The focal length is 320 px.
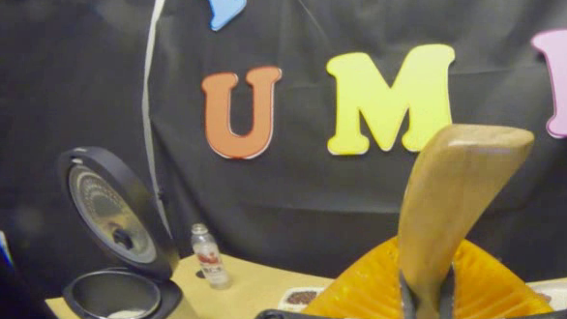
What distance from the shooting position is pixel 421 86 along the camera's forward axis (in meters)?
0.705

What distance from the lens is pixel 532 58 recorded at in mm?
529

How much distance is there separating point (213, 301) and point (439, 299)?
2.445ft

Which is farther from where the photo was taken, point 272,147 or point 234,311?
point 272,147

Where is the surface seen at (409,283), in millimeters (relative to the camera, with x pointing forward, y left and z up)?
(99, -40, -53)

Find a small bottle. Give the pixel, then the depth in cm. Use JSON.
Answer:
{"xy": [208, 254], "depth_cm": 72.8}

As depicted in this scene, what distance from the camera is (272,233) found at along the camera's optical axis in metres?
0.952

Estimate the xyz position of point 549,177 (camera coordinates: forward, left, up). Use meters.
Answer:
(0.539, -0.609, -0.075)

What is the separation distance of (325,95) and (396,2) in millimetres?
357

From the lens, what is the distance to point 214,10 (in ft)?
3.467

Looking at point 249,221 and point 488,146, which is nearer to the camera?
point 488,146

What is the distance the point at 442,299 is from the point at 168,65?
126.9 cm

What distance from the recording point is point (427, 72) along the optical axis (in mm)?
694

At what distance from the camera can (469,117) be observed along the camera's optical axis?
0.643 m

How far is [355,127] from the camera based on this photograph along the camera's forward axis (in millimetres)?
805

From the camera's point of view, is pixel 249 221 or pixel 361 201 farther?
pixel 249 221

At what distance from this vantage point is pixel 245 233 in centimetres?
100.5

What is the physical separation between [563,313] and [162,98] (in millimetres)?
1278
